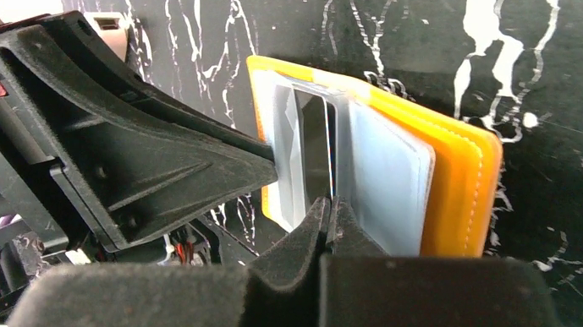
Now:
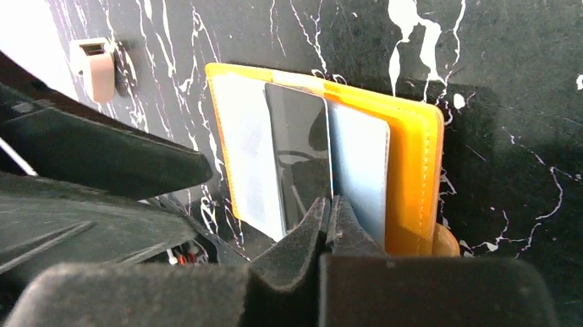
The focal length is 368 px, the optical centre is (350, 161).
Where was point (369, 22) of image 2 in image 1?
[440, 31]
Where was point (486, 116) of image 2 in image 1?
[559, 138]
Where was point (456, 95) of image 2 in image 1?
[528, 114]
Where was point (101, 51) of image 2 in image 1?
[115, 26]
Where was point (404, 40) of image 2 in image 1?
[479, 53]
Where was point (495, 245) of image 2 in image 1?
[547, 265]
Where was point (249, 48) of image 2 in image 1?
[293, 42]
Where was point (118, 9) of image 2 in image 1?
out of view
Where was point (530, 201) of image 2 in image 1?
out of view
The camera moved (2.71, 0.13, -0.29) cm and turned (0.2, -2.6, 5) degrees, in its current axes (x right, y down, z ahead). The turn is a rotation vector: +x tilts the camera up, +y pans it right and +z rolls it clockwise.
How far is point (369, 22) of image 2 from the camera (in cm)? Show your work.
Match in image 1: (440, 31)
Lens distortion: small
Corrected for the turn = (440, 31) rotated by (-0.2, 2.6, -5) degrees = (446, 23)
Disparity in x = 446 - 369 = 77 px
Pixels from centre = 446 - 350 = 96 px
Depth = (focal length * move right - pixels from centre * move ahead) / disparity = (368 * 2.71 - 96 * (-0.29)) / 77 = (997.28 - (-27.84)) / 77 = 1025.12 / 77 = 13.3 cm
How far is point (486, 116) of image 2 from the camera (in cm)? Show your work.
Match in image 1: (559, 138)
Lens distortion: small
Corrected for the turn = (559, 138) rotated by (-0.2, 2.6, -5) degrees = (579, 119)
Disparity in x = 579 - 486 = 93 px
Pixels from centre = 579 - 350 = 229 px
Depth = (focal length * move right - pixels from centre * move ahead) / disparity = (368 * 2.71 - 229 * (-0.29)) / 93 = (997.28 - (-66.41)) / 93 = 1063.69 / 93 = 11.4 cm
